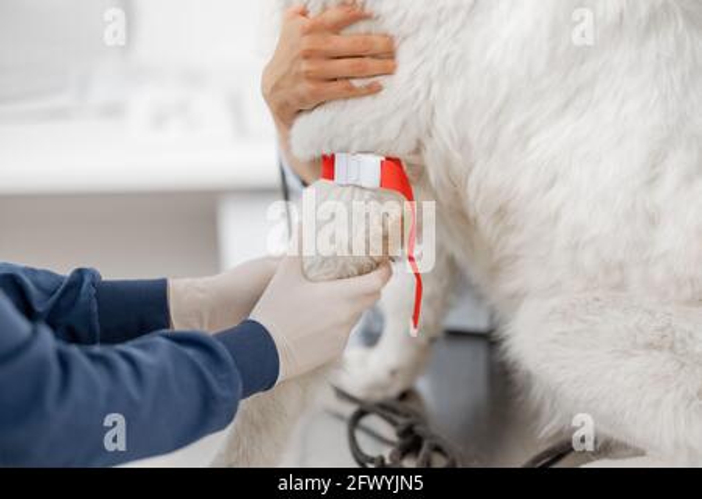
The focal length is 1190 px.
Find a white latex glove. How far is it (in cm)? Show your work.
Position in the image: (314, 314)
Endpoints: (273, 339), (390, 268)
Size in pixels = √((390 - 273)² + (339 - 268)²) = 137 px
Real size ≈ 13.5 cm
Depth = focal length × real size / size in pixels = 1190 × 13.5 / 137 = 117.3 cm
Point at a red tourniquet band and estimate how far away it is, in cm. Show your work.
Position in the image: (406, 191)
Endpoints: (334, 155), (418, 329)
Size in pixels = √((418 - 334)² + (329 - 155)²) = 193 px
Real size ≈ 19.8 cm
Depth = focal length × real size / size in pixels = 1190 × 19.8 / 193 = 122.1 cm
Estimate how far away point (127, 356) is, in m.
1.033
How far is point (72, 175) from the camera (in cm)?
156.5
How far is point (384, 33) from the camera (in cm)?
117.4
